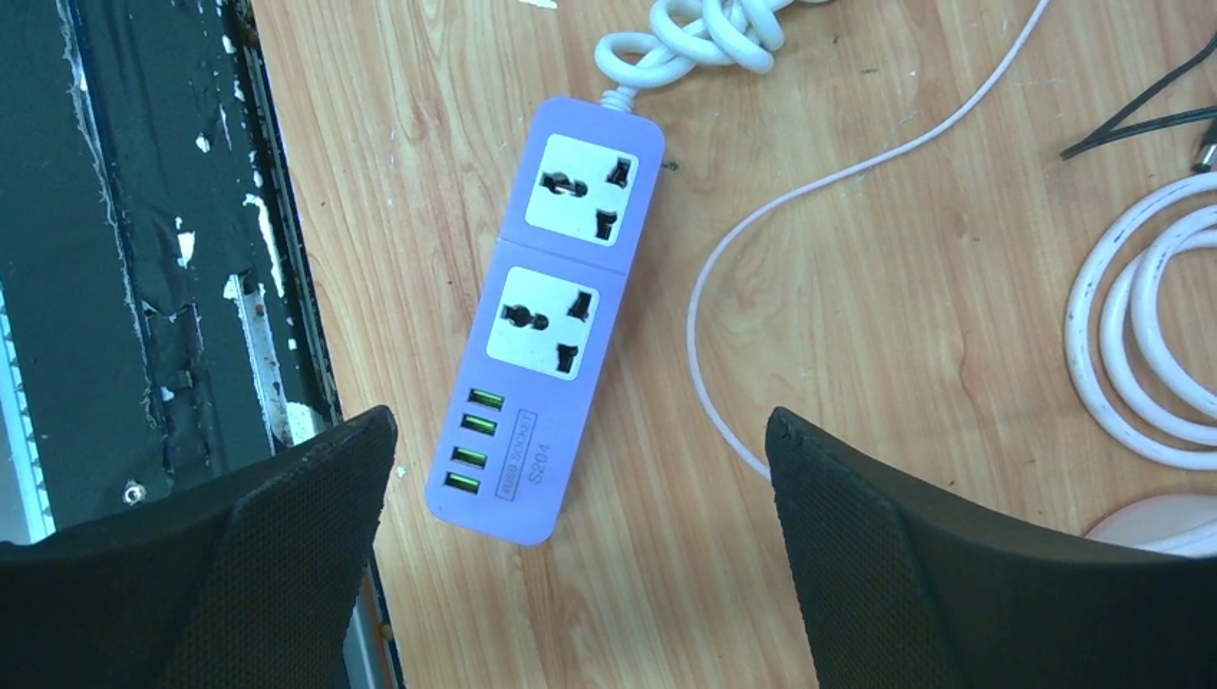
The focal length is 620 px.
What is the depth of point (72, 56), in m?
0.256
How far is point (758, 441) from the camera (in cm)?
24.6
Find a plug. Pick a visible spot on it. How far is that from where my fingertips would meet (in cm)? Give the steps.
Where the fingertips would meet: pixel (577, 422), depth ≈ 14.9 cm
Plug: pixel (517, 416), depth ≈ 22.0 cm
Forward = object depth - fingertip depth = 22.0 - 14.9 = 7.1 cm
Right of the fingertips ≈ -2.4 cm
Down from the fingertips ≈ 0.7 cm
Total distance = √(forward² + right² + down²) = √(7.1² + (-2.4)² + 0.7²) = 7.5 cm
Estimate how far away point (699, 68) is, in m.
0.248
